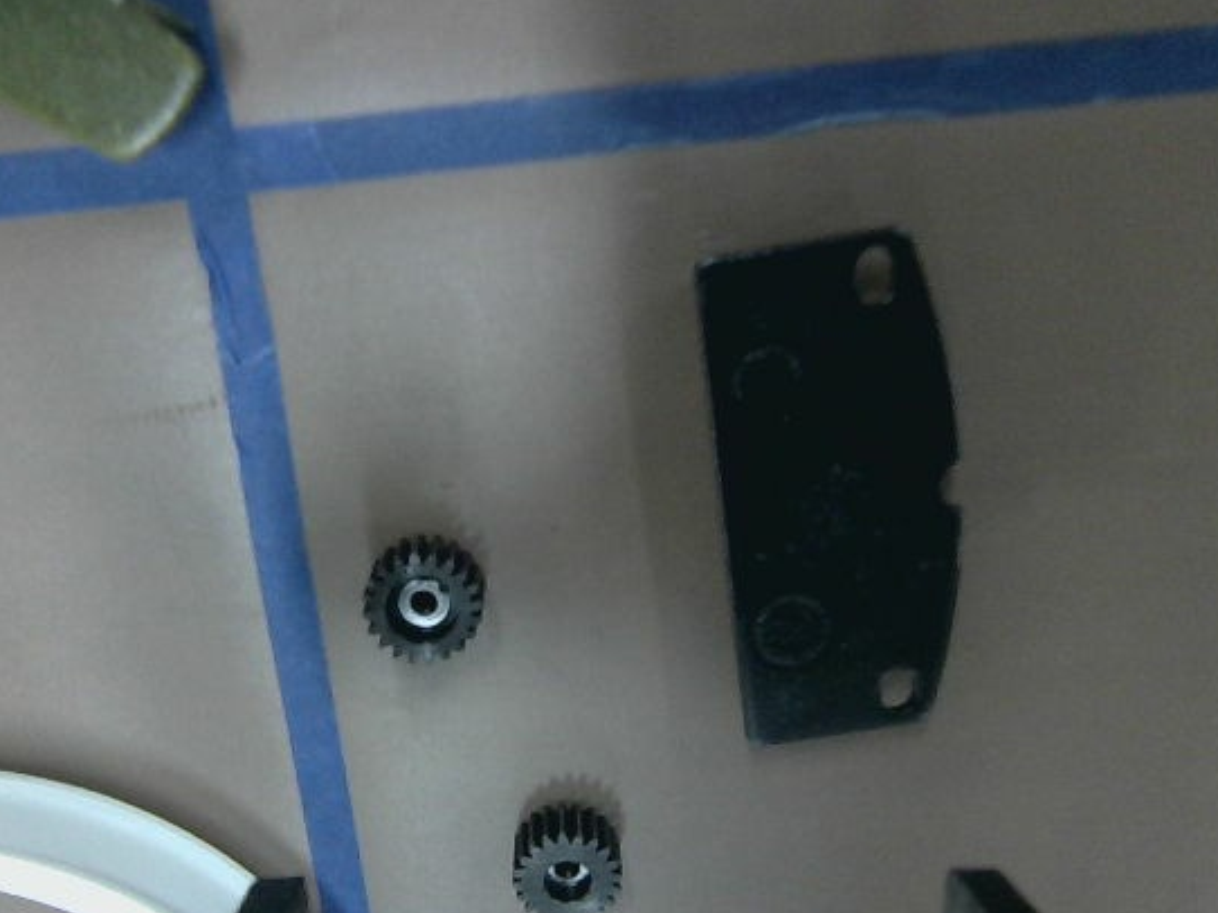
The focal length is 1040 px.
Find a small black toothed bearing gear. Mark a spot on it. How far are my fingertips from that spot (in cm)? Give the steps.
Where the fingertips would meet: at (619, 895), depth ≈ 16.0 cm
Small black toothed bearing gear: at (425, 594), depth ≈ 19.0 cm
Forward = object depth - fingertip depth = 19.0 - 16.0 = 3.0 cm
Right of the fingertips ≈ -3.3 cm
Down from the fingertips ≈ -4.4 cm
Total distance = √(forward² + right² + down²) = √(3.0² + (-3.3)² + (-4.4)²) = 6.3 cm
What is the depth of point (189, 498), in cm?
19.1
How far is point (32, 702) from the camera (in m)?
0.203
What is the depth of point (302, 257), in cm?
17.7
